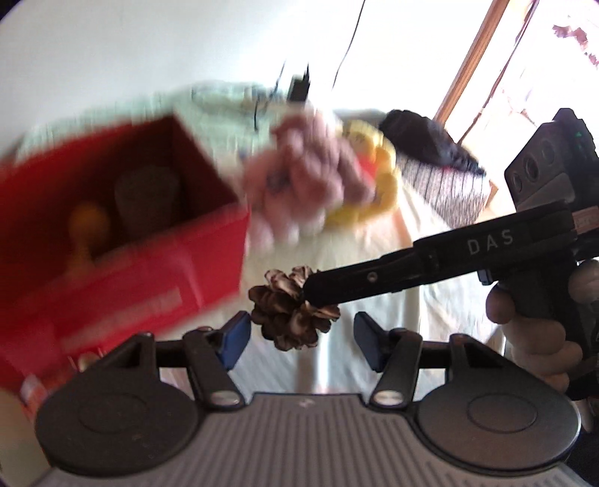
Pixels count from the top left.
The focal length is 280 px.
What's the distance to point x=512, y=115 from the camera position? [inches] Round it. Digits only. 63
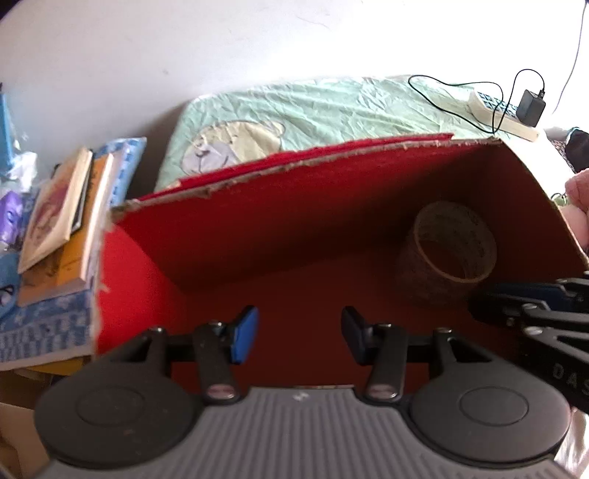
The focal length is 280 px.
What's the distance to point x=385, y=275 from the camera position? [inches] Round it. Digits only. 10
